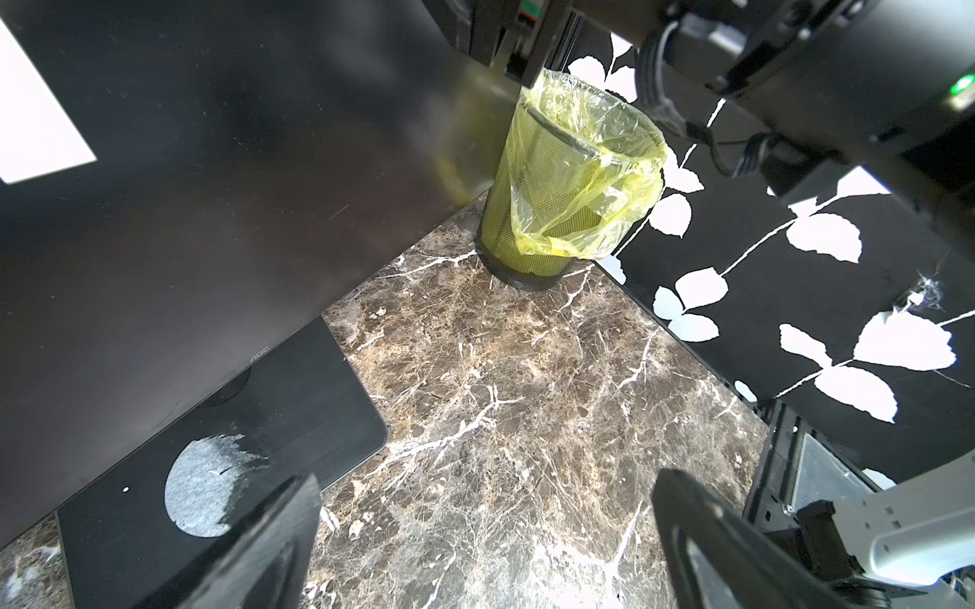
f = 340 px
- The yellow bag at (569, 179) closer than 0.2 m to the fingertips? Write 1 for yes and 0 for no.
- 0
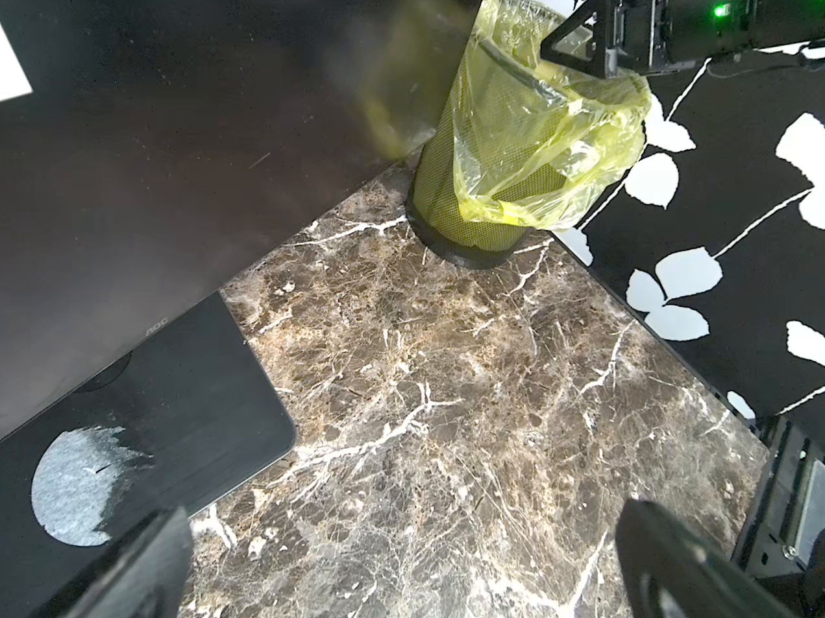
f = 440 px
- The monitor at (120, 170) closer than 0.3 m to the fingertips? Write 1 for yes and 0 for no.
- 1
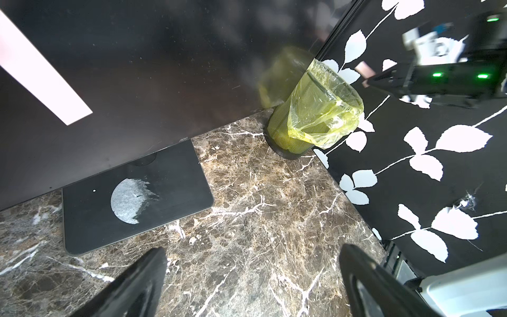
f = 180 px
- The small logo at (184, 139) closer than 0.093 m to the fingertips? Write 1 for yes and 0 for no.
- 0
